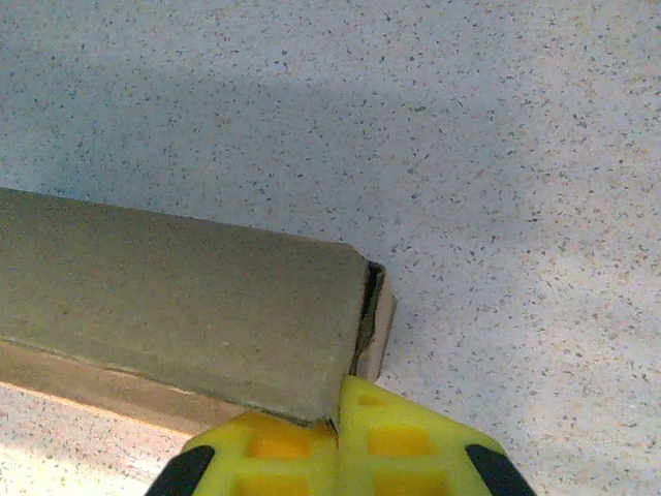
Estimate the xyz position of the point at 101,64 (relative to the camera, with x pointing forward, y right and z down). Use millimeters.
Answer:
(317, -183, -149)

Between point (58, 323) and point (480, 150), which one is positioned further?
point (480, 150)

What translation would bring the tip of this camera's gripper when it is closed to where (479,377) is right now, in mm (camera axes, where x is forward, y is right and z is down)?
(144, 86, 39)

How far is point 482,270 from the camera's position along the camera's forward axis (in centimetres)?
24.7

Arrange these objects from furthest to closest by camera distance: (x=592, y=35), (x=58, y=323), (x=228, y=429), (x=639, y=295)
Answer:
(x=592, y=35), (x=639, y=295), (x=58, y=323), (x=228, y=429)

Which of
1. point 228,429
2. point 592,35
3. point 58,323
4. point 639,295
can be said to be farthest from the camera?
point 592,35

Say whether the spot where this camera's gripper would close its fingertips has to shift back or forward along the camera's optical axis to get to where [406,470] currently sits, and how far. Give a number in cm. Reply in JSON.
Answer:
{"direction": "back", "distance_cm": 3.5}

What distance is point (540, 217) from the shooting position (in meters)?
0.247

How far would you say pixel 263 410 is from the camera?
0.074 meters

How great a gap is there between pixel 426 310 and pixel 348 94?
0.156m

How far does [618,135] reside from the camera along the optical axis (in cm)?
24.8

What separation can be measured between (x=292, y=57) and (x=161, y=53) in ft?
0.347

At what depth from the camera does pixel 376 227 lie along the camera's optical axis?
0.262 m

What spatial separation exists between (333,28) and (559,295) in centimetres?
23.6

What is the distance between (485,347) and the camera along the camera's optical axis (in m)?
0.239

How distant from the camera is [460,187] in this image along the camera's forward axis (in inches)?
10.14

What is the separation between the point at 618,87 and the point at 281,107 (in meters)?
0.219

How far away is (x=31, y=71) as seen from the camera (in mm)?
327

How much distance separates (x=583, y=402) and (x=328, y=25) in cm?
29.6

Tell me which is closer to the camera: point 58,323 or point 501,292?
point 58,323

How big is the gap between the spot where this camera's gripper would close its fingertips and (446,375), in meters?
0.166

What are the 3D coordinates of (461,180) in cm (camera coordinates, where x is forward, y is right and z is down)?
(25.8, 8.3, -4.6)

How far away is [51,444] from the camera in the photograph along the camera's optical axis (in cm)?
27.1

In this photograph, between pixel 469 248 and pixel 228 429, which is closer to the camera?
pixel 228 429

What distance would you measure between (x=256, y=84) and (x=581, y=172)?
0.226 meters

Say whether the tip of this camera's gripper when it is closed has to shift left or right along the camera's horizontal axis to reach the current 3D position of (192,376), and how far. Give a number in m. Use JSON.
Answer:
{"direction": "left", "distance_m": 0.029}

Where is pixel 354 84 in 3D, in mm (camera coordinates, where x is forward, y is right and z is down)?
(281, 16, -117)
